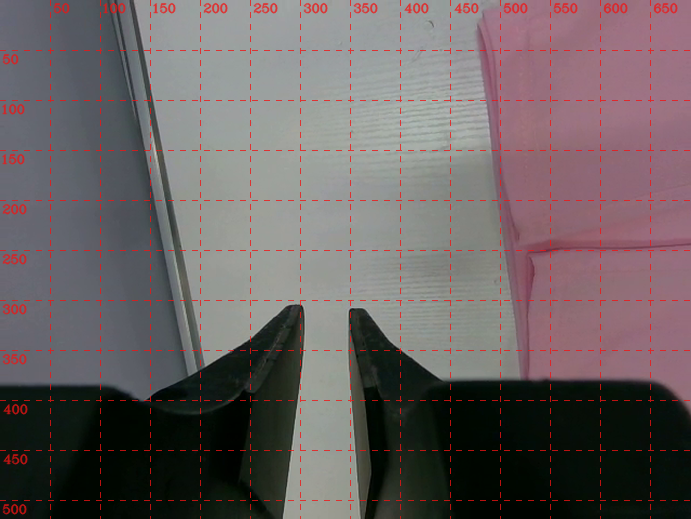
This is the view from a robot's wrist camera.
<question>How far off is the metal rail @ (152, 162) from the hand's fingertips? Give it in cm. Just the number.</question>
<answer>24.1</answer>
